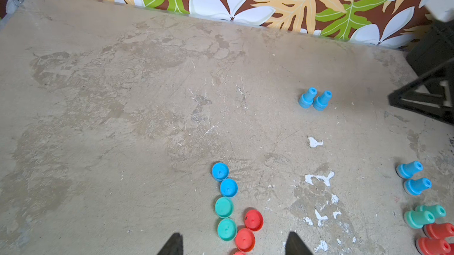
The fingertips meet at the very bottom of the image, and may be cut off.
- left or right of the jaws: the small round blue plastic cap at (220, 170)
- Left, as far as I can tell.
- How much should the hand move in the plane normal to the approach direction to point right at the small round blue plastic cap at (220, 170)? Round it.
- You'd move 0.02 m left and 0.10 m down.
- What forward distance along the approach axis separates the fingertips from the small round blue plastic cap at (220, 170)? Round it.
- 0.18 m or so.
